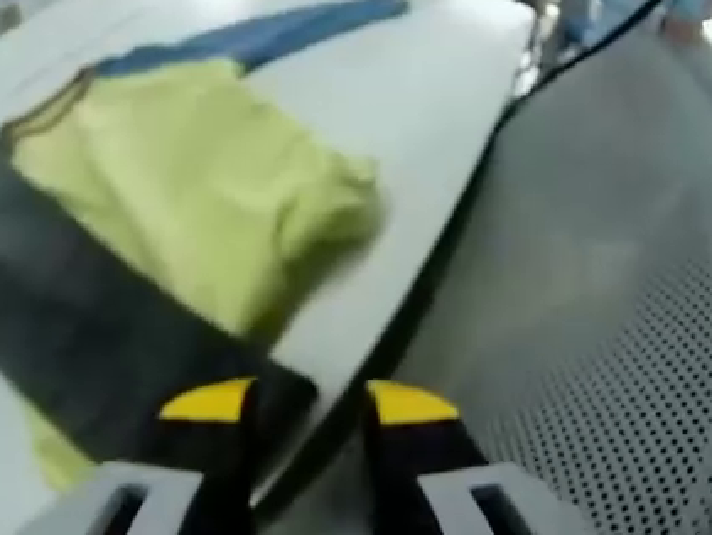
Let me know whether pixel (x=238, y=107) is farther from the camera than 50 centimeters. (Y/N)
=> N
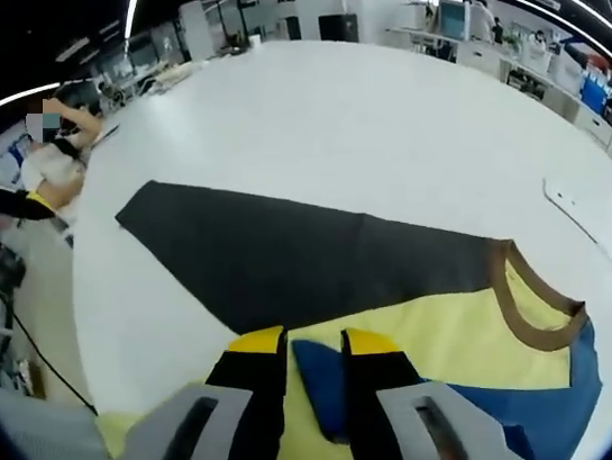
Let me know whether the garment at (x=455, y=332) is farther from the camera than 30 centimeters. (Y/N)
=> N
